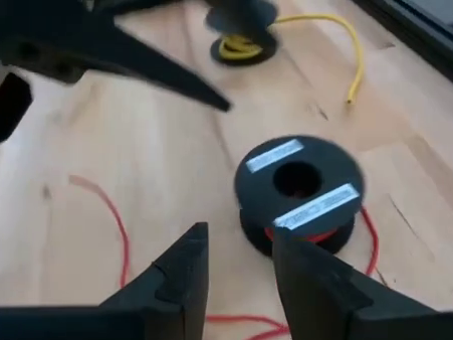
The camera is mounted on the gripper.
If you want to line up with the labelled disc @ (261, 55), is it a left or a right move? right
Relative to the gripper, how far over to the left or right is the spool @ (298, 185)? right by 3.9 cm
In the picture from the camera on the wrist, what's the up/down difference between the labelled disc @ (261, 55) and the gripper's direction line? up by 6.1 cm
